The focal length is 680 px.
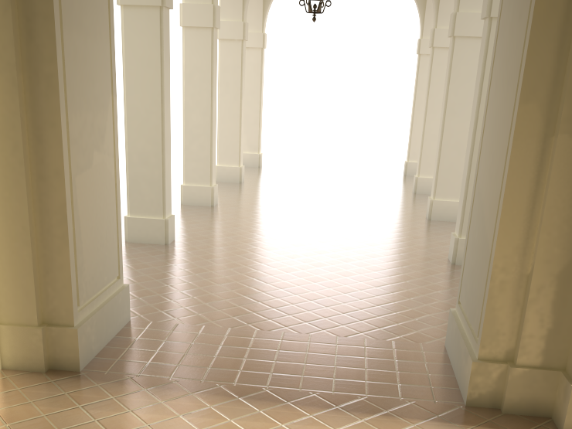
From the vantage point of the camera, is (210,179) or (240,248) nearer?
(240,248)

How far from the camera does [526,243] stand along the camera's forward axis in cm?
554

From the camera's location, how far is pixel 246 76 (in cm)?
2210

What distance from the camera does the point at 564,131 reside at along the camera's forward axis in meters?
5.27

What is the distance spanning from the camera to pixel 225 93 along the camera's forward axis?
60.4ft

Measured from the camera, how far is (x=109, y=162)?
6.89 meters

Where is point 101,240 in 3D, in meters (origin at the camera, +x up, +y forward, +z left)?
(-0.25, 6.71, 1.82)

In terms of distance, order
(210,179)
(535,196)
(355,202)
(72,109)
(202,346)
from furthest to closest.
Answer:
(355,202)
(210,179)
(202,346)
(72,109)
(535,196)

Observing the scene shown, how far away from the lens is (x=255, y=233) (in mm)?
12491

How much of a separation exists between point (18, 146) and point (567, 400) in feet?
16.1

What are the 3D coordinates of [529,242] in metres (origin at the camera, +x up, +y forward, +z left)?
(-0.23, 5.53, -1.96)

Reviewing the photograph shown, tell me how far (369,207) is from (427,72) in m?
7.41

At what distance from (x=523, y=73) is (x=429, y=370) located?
2.82m

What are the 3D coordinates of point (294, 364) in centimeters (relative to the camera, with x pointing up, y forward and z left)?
(-146, 649, -8)

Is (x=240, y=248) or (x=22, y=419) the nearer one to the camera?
(x=22, y=419)

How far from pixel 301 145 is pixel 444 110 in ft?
56.8

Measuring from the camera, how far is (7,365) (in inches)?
238

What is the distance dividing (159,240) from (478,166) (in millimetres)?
6032

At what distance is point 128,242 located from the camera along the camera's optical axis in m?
11.3

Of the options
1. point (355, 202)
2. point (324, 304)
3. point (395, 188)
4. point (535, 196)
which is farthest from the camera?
point (395, 188)

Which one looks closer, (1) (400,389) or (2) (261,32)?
(1) (400,389)

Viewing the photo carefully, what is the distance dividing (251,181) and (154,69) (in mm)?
8595

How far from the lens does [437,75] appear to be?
58.5 ft
